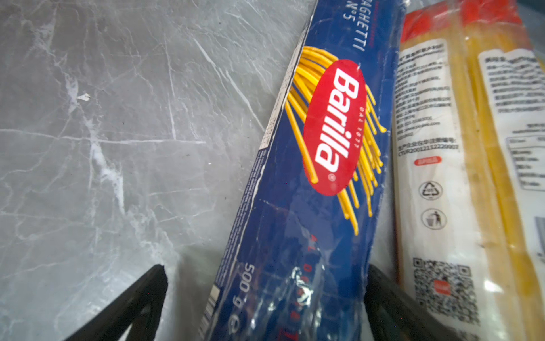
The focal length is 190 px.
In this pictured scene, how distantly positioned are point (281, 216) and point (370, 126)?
0.225 feet

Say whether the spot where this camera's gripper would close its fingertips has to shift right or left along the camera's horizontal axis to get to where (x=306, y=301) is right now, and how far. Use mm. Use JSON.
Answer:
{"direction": "right", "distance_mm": 17}

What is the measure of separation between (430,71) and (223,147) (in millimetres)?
159

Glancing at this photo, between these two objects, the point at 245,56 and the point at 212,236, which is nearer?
the point at 212,236

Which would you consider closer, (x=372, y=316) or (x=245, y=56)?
(x=372, y=316)

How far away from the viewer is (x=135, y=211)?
118 mm

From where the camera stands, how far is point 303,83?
113 millimetres

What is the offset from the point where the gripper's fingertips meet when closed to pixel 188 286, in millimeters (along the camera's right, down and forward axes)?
(-42, 14, 14)

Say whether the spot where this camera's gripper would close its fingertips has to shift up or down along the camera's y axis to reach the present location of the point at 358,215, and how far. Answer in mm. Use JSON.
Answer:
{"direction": "up", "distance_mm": 29}

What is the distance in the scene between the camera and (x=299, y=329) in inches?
2.81

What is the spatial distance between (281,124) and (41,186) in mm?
149

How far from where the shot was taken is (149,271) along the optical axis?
0.086 m

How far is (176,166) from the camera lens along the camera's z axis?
0.128 m

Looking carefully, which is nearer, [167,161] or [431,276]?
[431,276]

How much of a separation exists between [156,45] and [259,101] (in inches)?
3.77

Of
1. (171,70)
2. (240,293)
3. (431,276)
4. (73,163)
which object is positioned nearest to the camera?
(240,293)

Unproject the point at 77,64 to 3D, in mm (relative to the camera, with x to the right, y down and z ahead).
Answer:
(-142, -71, 144)

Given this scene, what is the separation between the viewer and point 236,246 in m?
0.087

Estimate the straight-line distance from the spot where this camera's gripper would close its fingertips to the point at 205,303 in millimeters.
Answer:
41

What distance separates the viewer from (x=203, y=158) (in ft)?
0.432

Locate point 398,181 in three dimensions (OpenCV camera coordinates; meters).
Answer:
(0.090, 0.011, 0.129)

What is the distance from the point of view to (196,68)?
154 mm

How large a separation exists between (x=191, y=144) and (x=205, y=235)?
5.8cm

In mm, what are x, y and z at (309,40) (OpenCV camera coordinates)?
(30, -79, 130)

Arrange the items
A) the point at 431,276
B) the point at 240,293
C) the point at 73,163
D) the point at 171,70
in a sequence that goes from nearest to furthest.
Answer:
1. the point at 240,293
2. the point at 431,276
3. the point at 73,163
4. the point at 171,70

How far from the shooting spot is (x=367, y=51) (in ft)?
0.409

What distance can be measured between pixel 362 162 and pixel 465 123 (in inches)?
3.13
